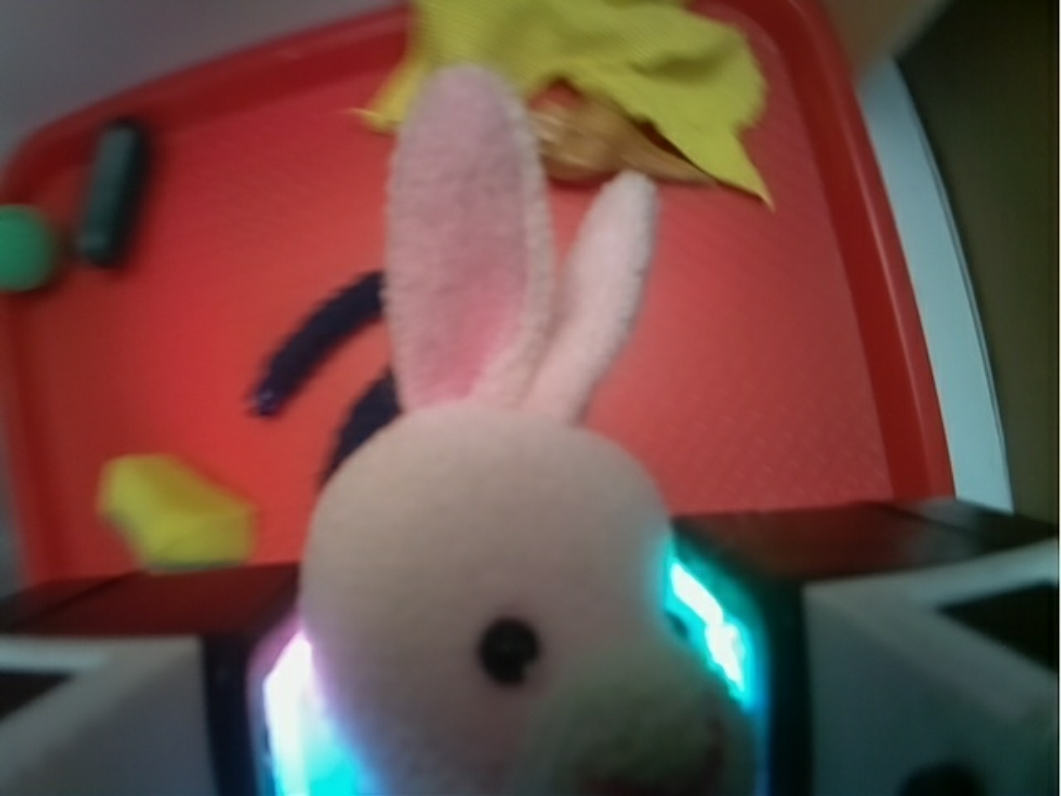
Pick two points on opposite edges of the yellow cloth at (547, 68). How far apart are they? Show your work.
Physical size ≈ 15.2 cm
Edges: (410, 43), (762, 108)
Apparent size = √((762 − 410)² + (108 − 43)²) = 358 px
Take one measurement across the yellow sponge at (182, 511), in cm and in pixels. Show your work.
Physical size ≈ 6.5 cm
Edges: (98, 511), (256, 511)
Apparent size = 256 − 98 = 158 px
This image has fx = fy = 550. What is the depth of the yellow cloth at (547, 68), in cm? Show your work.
Distance = focal length × physical size ÷ apparent size = 550 × 15.2 ÷ 358 = 23.4 cm
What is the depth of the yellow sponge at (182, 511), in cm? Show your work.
Distance = focal length × physical size ÷ apparent size = 550 × 6.5 ÷ 158 = 22.6 cm
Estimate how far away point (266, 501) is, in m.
0.239
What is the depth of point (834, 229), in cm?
22.1
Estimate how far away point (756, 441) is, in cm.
22.5
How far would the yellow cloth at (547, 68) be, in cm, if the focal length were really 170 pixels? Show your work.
Distance = focal length × physical size ÷ apparent size = 170 × 15.2 ÷ 358 = 7.2 cm
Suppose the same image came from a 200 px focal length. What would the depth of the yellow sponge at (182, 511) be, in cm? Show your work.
Distance = focal length × physical size ÷ apparent size = 200 × 6.5 ÷ 158 = 8.2 cm
